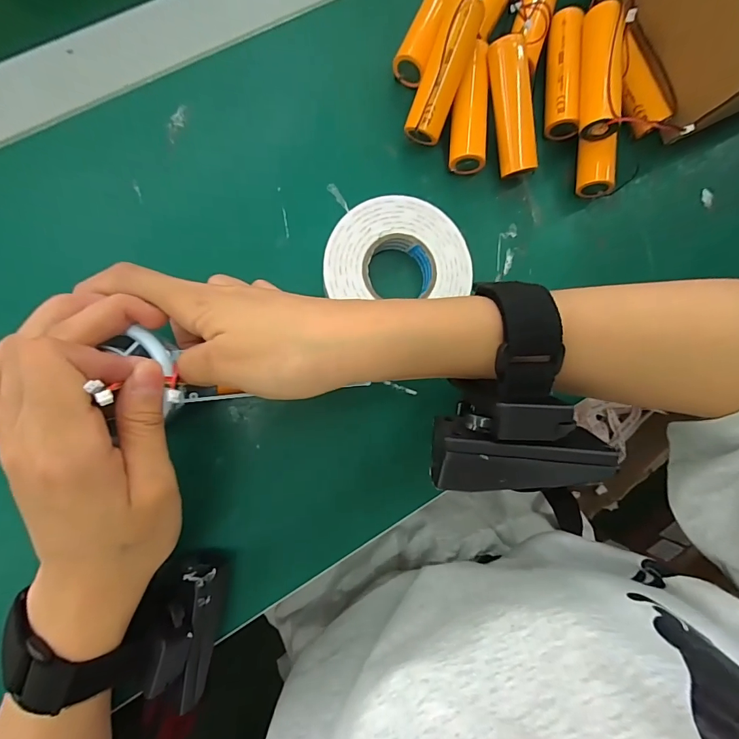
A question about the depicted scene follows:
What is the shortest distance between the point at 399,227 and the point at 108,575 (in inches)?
8.70

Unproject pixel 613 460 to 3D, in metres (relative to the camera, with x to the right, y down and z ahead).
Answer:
(0.098, 0.037, 0.162)

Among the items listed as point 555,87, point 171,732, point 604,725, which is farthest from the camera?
point 171,732

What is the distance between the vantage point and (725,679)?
13.5cm

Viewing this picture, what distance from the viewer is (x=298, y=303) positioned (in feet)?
0.546

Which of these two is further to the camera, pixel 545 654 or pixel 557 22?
pixel 557 22

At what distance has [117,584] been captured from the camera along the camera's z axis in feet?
0.549

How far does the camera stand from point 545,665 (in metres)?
0.161

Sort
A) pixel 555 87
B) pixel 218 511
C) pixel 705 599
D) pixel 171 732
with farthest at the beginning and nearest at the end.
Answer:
1. pixel 171 732
2. pixel 555 87
3. pixel 218 511
4. pixel 705 599

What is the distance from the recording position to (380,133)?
0.264 metres

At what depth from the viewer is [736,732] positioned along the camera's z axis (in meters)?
0.119

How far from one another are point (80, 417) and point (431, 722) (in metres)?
0.185

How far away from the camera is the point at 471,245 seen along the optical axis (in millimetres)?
269

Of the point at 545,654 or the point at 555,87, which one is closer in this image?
the point at 545,654

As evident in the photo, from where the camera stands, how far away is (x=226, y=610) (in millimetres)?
226

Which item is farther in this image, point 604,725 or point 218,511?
point 218,511

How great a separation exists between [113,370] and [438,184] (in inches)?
8.55

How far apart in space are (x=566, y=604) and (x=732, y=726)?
61mm

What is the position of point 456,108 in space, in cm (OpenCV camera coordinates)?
(5.3, -15.8, 25.2)

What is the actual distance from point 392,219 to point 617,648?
225 mm

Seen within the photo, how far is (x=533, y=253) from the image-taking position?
26.9 cm

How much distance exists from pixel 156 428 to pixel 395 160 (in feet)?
0.697

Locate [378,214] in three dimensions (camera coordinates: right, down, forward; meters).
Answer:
(0.005, -0.089, 0.236)
